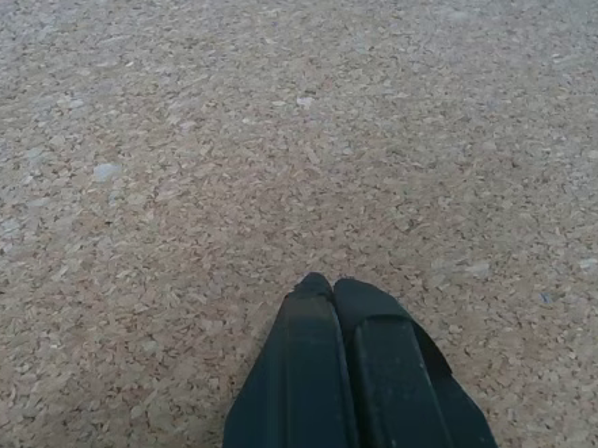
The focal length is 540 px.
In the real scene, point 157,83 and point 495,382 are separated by 4.2 inches, point to point.
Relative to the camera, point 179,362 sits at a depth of 3.8 inches.
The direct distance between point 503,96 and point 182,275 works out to 3.9 inches.
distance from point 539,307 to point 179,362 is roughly 2.9 inches
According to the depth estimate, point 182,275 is 4.2 inches from the camera.
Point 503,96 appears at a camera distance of 5.8 inches.
